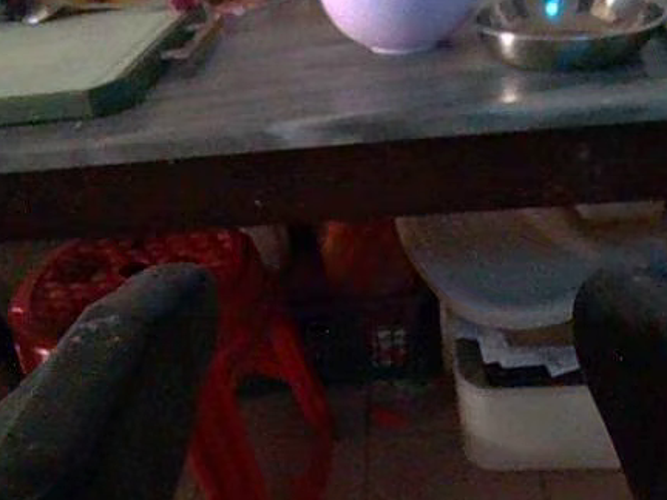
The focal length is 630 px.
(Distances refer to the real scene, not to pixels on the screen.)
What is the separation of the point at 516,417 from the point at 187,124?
2.303 ft

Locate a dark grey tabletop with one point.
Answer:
[321, 94]

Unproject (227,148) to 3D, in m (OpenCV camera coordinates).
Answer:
(-0.068, -0.065, 0.411)

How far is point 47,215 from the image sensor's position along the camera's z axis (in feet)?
1.47

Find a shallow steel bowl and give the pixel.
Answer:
[573,28]

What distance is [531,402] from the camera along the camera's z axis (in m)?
0.89

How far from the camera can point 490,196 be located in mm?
418

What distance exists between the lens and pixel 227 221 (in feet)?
1.45

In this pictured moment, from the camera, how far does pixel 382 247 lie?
3.284 ft

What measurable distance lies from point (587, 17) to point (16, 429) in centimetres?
51.8

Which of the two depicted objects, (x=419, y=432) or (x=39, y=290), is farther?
(x=419, y=432)

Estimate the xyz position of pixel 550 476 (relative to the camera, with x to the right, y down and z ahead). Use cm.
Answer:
(34.3, 35.8, 97.1)

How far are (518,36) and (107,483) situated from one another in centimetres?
41.7

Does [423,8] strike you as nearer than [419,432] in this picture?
Yes

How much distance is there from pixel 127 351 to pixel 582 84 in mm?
395

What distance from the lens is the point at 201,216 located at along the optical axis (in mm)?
441

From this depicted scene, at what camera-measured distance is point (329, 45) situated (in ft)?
1.72

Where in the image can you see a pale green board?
[8, 65]

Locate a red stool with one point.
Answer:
[206, 402]

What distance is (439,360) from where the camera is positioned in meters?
1.10

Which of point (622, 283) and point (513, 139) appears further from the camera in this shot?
point (513, 139)

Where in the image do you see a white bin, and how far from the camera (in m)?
[522, 355], 0.878 m
